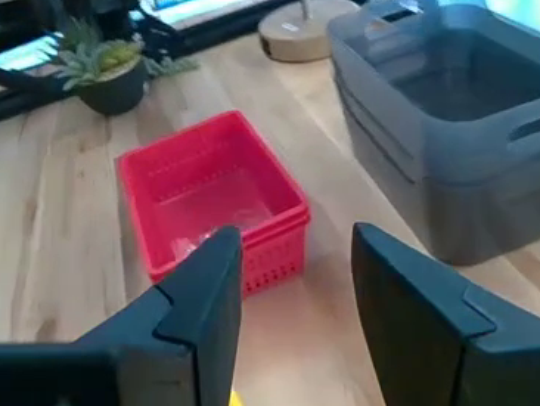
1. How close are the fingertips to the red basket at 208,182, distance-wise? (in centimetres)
around 35.0 cm
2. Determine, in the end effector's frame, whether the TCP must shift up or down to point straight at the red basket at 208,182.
down
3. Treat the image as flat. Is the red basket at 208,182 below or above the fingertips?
above
